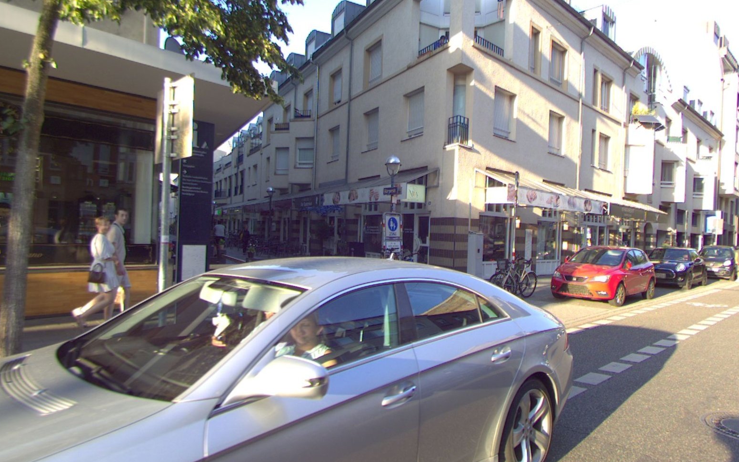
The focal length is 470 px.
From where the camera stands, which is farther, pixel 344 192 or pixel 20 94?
pixel 344 192

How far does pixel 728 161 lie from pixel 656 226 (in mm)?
18608

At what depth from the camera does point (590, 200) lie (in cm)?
1829

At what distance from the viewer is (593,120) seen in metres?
21.5

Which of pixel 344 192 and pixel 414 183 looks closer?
pixel 414 183

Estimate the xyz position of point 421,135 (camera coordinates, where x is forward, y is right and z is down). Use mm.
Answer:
(16570, 1835, -3197)

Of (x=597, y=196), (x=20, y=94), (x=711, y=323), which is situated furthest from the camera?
(x=597, y=196)

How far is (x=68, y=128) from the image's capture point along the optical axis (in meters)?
7.56

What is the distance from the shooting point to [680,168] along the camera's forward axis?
96.2ft

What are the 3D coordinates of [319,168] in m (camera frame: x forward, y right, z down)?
(25.30, -2.68, -3.22)

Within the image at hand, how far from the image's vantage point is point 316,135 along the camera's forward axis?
25245mm

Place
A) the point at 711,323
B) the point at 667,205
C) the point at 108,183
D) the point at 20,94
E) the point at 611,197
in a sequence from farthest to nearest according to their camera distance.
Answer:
the point at 667,205, the point at 611,197, the point at 108,183, the point at 711,323, the point at 20,94

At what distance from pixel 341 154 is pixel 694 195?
2739 centimetres

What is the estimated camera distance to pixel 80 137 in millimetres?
7682

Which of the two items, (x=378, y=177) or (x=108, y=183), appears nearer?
(x=108, y=183)

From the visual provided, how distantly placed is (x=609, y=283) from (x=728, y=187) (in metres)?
38.2

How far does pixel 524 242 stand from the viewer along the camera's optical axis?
57.4ft

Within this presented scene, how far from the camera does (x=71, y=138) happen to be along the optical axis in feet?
25.2

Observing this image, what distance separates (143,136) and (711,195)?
3914 cm

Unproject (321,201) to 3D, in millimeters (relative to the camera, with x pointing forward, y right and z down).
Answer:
(21662, -2193, -1287)

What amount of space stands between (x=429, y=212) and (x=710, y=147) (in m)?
32.1

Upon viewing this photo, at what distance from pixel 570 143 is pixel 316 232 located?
12.4 metres

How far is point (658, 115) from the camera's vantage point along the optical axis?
1118 inches
